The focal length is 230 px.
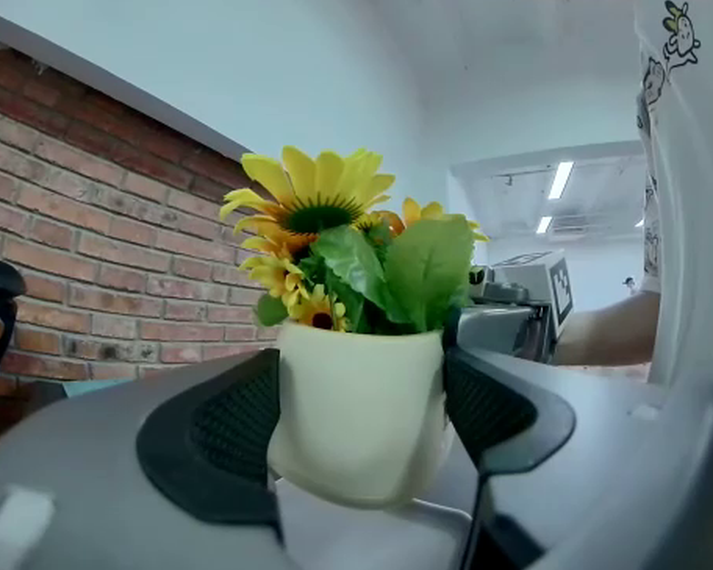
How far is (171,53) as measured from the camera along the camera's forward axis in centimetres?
29.3

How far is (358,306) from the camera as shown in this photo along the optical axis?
108 millimetres

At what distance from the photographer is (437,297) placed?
109mm

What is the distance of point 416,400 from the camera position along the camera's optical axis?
10.7 centimetres

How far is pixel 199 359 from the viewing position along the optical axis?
1.975 ft

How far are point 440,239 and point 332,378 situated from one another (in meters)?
0.078

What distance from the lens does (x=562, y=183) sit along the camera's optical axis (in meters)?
2.650

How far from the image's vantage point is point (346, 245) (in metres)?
0.104

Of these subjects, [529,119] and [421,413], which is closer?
[421,413]

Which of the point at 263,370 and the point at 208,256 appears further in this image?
the point at 208,256

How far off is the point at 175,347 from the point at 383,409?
0.669 m

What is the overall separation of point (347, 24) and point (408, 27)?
893mm

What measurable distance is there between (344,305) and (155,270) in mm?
627

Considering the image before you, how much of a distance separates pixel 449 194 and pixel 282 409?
1.742m

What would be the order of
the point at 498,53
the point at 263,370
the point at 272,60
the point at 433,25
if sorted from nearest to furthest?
the point at 263,370, the point at 272,60, the point at 433,25, the point at 498,53

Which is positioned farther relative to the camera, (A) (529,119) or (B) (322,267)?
(A) (529,119)

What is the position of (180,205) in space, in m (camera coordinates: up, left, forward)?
(0.194, 0.470, 0.518)

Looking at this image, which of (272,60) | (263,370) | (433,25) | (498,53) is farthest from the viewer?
(498,53)

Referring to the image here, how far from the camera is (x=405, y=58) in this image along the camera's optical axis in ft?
4.460

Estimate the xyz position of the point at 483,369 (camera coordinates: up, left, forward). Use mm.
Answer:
(-35, -50, 88)

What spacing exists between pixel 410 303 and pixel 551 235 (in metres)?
6.829

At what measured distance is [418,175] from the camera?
5.044 ft

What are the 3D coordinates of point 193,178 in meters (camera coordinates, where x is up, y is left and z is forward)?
(0.275, 0.454, 0.530)
